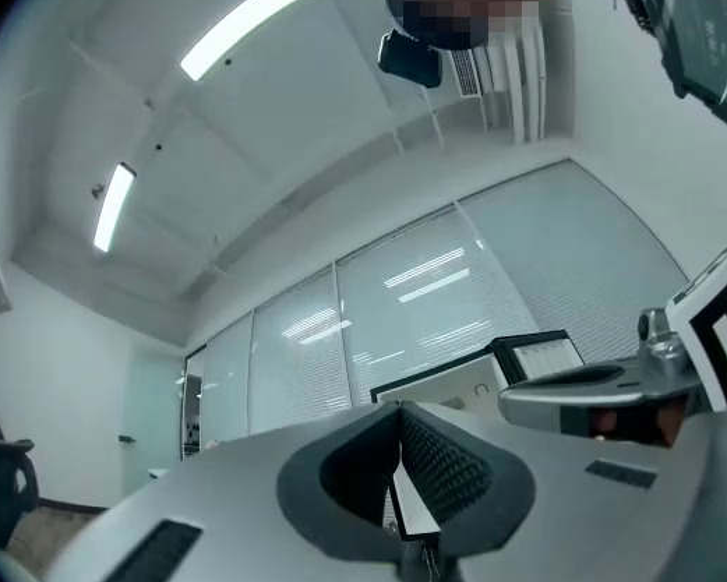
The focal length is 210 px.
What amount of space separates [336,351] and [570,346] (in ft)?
4.128

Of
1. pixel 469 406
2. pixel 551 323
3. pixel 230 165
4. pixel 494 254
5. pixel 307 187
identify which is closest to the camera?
pixel 469 406

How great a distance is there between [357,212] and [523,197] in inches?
50.72

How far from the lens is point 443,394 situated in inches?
27.59

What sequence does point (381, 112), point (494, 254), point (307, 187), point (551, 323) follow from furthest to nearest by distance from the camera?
point (307, 187)
point (381, 112)
point (494, 254)
point (551, 323)

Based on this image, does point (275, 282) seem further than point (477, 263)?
Yes

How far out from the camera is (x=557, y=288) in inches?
31.68

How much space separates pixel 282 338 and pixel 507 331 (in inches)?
64.05

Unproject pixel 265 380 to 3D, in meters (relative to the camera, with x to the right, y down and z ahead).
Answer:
(-0.838, 0.740, 1.653)

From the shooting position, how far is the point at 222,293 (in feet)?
8.653

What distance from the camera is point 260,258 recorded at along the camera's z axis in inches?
93.27

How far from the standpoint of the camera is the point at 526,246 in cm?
96.0

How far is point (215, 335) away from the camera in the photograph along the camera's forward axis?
2.413 m

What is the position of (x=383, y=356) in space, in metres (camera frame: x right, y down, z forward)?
(0.108, 0.384, 1.191)

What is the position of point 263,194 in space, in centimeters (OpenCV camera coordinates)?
(-115.2, -107.5, 220.6)

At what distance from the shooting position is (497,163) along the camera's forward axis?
1234 millimetres

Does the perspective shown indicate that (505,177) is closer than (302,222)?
Yes

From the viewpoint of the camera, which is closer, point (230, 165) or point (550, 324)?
point (550, 324)

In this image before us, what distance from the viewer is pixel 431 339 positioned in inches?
42.31

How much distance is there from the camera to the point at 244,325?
6.900ft

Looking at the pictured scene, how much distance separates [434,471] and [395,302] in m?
1.221

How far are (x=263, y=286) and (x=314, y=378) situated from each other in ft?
3.952

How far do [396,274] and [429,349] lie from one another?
53.1cm
